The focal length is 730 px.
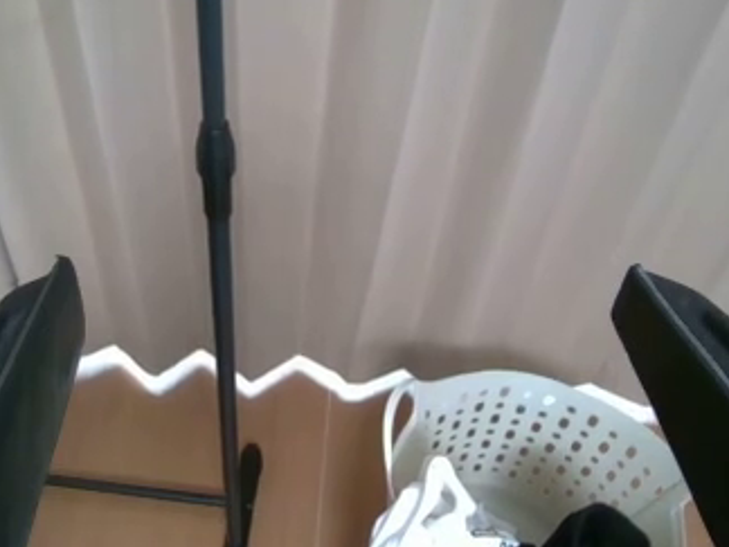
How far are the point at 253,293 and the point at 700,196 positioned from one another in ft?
2.36

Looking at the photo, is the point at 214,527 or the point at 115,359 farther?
the point at 115,359

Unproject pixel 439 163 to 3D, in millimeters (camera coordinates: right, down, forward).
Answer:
(108, -160, 1105)

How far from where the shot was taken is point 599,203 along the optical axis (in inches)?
44.80

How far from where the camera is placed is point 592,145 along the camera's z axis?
3.493 feet

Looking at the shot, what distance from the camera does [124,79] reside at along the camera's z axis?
1008 millimetres

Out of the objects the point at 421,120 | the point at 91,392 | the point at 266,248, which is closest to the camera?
the point at 421,120

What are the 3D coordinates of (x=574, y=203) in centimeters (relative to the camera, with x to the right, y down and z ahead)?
(31.2, -10.2, 113.8)

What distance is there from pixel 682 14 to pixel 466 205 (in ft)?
1.24

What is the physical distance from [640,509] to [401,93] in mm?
708

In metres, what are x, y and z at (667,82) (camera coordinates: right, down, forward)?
(0.386, -0.244, 0.997)

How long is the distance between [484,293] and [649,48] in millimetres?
464

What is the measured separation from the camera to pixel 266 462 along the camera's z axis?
1338 millimetres

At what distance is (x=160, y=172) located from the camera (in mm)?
1142

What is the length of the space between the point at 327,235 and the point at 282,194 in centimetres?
12.7

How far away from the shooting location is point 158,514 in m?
1.23

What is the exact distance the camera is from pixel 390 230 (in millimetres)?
1180

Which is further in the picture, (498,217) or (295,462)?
(295,462)

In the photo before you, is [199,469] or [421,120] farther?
[199,469]

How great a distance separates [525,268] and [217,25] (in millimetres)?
801

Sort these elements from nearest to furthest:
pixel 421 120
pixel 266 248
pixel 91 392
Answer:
pixel 421 120 < pixel 266 248 < pixel 91 392

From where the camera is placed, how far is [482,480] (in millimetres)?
1311

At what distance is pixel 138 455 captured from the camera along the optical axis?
1.31 metres
